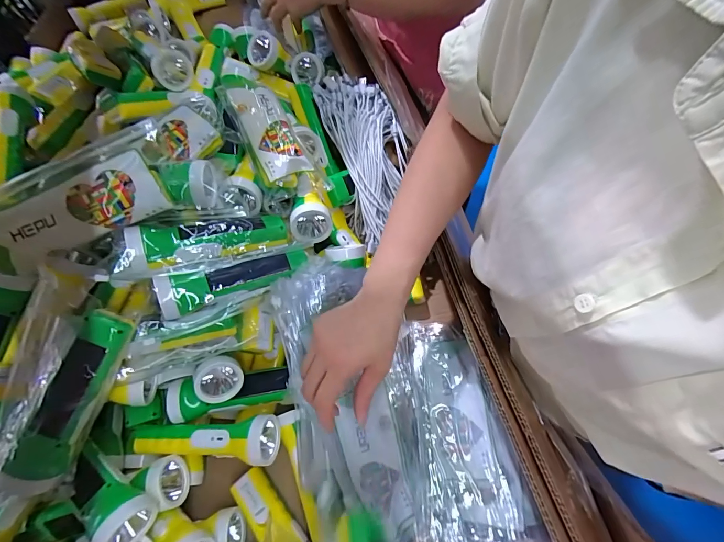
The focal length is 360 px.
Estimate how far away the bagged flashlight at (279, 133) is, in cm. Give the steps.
Opposite edges: (222, 78), (278, 188)
Physical span ≈ 16.6 cm
Span in pixels = √((278 − 222)² + (188 − 78)²) = 123 px
Distance from the camera = focal length × physical span ÷ span in pixels = 360 × 16.6 ÷ 123 = 48.6 cm
